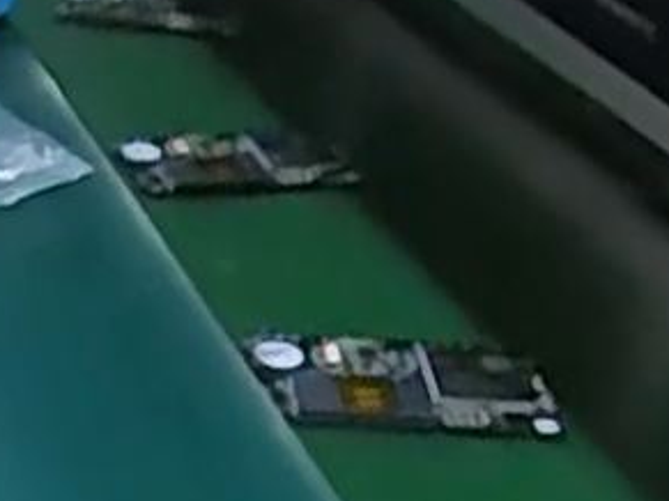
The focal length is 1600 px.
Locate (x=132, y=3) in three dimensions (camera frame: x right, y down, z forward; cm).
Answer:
(-13.3, -16.3, 105.1)

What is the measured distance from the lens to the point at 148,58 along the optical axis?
999mm

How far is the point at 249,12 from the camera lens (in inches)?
41.28

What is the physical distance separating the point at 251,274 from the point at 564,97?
0.193 m

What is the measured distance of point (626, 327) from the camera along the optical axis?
34.79 inches

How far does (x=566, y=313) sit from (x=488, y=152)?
0.101 m

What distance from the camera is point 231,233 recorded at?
790mm

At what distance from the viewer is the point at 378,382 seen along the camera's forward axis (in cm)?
68.2

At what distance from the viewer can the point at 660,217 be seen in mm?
862

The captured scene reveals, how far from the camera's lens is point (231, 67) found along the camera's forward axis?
3.404 ft

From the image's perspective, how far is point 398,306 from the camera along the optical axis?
83.8cm

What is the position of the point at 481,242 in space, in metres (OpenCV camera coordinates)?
(0.077, -0.004, 0.880)

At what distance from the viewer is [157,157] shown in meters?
0.847

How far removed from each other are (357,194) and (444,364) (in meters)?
0.183

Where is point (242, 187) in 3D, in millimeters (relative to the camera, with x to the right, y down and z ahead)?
(-48, -33, 835)
